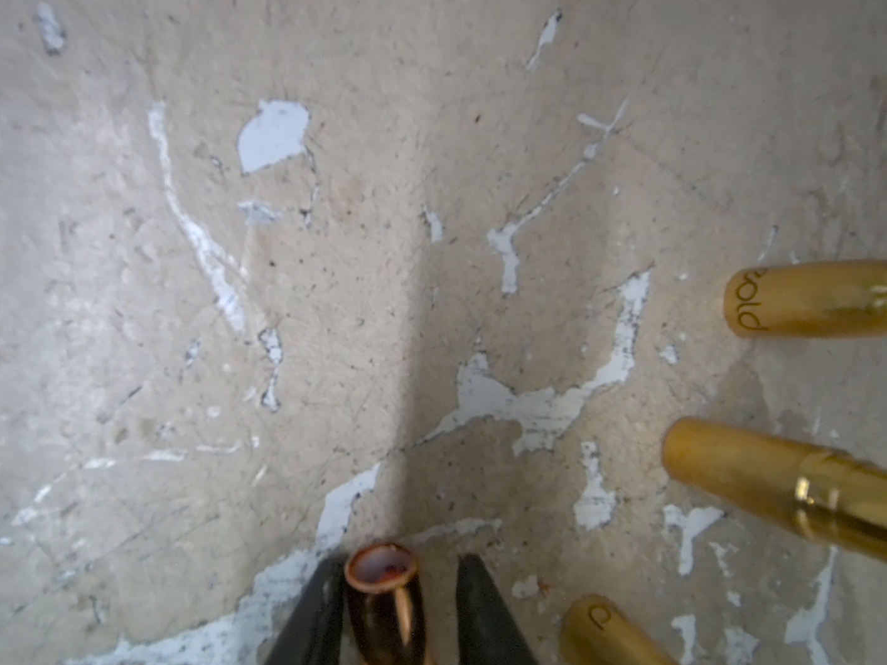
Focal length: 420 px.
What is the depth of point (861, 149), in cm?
13.6
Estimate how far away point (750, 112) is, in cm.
12.4
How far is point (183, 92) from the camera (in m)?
0.09
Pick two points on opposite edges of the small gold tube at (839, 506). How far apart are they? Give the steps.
Actual size ~ 1.7 cm
Endpoints: (826, 543), (856, 459)
Size in the image = sqrt((856 - 826)**2 + (543 - 459)**2) = 89 px
